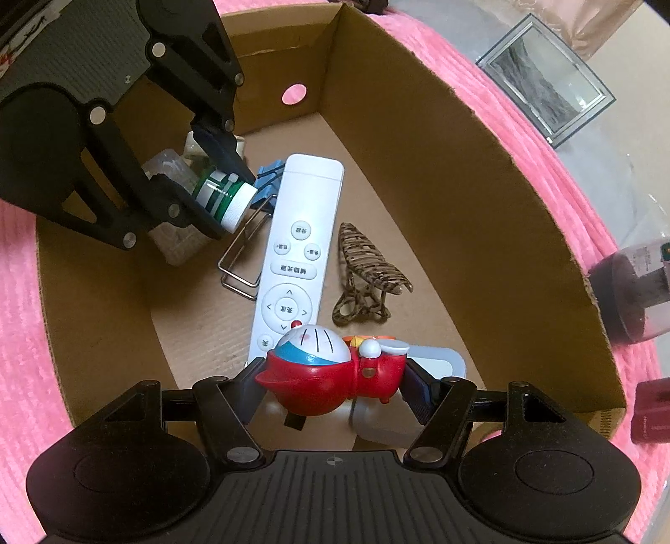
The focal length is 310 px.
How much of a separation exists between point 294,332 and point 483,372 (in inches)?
6.61

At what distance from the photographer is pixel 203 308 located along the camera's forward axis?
0.21 metres

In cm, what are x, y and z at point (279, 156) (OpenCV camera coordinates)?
(-4.7, -11.7, 25.7)

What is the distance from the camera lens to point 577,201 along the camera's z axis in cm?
34.8

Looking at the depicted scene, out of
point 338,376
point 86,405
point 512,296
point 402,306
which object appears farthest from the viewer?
point 402,306

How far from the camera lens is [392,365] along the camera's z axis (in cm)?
12.8

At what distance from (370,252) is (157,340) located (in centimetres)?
16.0

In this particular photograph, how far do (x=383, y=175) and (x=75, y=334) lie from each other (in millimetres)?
230

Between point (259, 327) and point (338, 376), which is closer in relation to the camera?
point (338, 376)

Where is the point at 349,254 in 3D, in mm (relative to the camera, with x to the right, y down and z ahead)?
(11, -23, 206)

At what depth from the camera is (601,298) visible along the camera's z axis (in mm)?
281

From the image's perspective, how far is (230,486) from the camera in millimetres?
44

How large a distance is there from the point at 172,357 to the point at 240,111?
0.20m

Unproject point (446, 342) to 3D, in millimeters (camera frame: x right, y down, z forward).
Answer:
(88, 41, 231)

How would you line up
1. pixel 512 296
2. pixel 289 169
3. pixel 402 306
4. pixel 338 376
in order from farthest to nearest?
pixel 402 306
pixel 289 169
pixel 512 296
pixel 338 376

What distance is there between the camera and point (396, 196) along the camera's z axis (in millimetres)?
235

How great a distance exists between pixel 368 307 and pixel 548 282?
118 mm

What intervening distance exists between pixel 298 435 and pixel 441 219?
171 millimetres

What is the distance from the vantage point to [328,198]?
0.19 m

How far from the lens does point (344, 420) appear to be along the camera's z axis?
0.636 ft

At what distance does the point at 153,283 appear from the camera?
0.20m

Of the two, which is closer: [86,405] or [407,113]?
[86,405]
